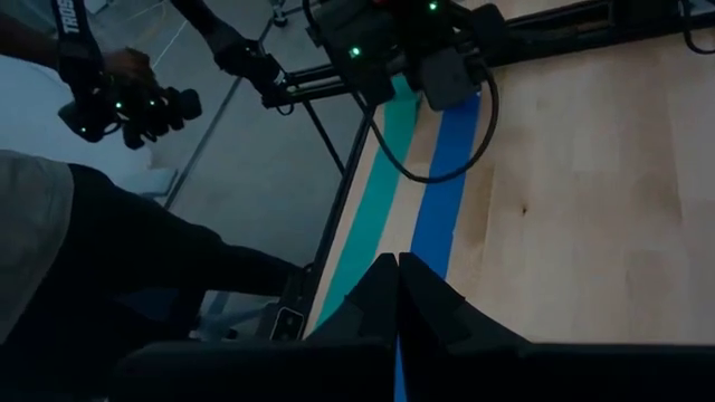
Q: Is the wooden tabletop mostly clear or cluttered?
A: Mostly clear
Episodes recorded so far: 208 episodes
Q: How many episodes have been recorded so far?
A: So far, 208 episodes have been recorded.
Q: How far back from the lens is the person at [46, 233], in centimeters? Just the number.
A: 53.5
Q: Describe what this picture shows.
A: A dark gripper points at a wooden tabletop with strips of coloured tape along one edge, while a person and other robotic equipment with small green lights are beside and above it.
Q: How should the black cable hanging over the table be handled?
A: Move it aside gently without tugging it, and keep it clear of the gripper.
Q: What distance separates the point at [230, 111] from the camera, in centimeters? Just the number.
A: 242.2
